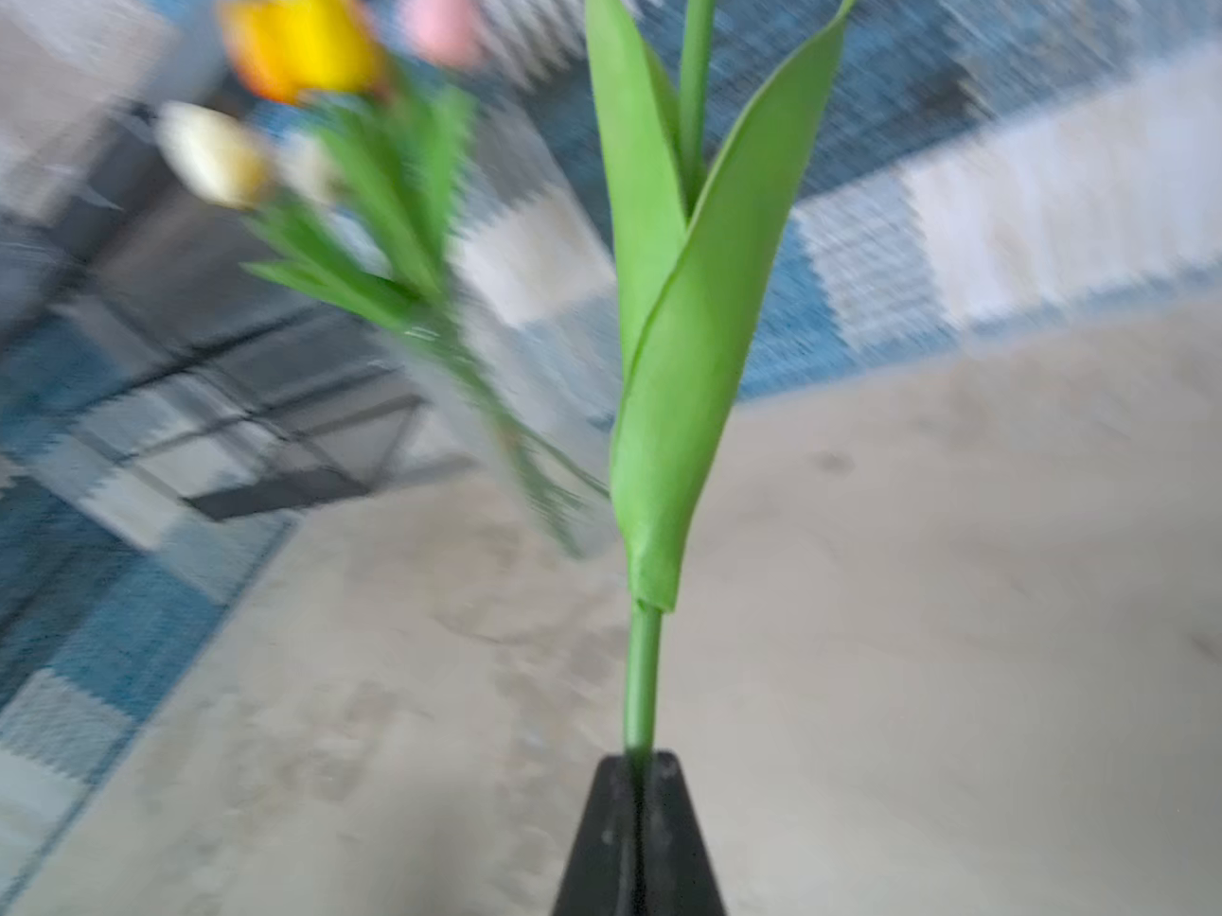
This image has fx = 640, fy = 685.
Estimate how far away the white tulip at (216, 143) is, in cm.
30.9
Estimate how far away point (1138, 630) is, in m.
0.26
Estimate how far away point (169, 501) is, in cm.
80.3
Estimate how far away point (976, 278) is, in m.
0.41
